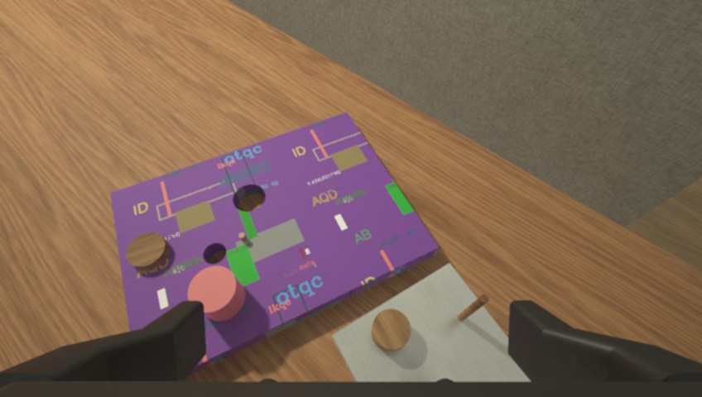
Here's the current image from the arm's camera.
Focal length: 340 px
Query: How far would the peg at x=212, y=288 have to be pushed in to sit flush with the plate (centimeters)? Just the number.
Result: 2.2
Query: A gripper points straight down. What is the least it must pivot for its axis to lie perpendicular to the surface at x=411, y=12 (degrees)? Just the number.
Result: 90
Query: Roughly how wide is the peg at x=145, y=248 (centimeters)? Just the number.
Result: 2.6
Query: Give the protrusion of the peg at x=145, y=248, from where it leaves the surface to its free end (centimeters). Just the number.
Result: 0.7
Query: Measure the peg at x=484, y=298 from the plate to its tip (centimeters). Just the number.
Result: 4.4
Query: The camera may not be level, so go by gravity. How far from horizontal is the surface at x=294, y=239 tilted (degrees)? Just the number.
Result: 0
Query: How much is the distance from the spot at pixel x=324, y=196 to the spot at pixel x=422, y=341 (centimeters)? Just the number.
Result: 12.6
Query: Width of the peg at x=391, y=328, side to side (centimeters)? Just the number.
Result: 2.3
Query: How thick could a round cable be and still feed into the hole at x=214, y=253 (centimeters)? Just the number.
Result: 1.6
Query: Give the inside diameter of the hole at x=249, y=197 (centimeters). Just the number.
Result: 2.6
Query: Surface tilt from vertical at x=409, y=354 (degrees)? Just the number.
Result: 90
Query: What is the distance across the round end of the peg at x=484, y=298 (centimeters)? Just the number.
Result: 0.5
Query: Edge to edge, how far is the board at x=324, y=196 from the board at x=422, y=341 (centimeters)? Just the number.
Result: 1.3
